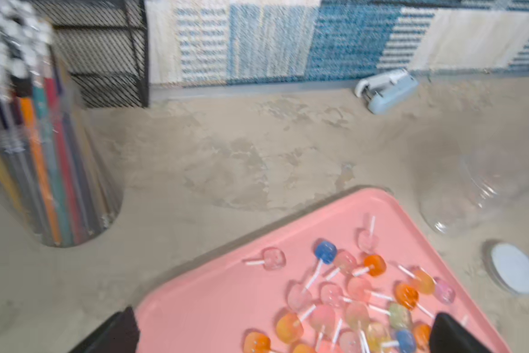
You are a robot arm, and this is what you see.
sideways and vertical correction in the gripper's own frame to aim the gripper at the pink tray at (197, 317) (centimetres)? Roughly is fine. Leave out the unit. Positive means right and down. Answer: [-8, 15]
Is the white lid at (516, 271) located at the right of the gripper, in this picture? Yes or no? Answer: yes
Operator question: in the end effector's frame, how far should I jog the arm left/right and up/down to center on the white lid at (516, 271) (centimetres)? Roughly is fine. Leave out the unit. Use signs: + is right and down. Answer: [26, 17]
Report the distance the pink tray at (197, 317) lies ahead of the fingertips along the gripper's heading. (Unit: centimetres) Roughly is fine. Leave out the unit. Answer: 12
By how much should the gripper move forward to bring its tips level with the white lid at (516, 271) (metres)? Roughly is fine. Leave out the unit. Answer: 0.19
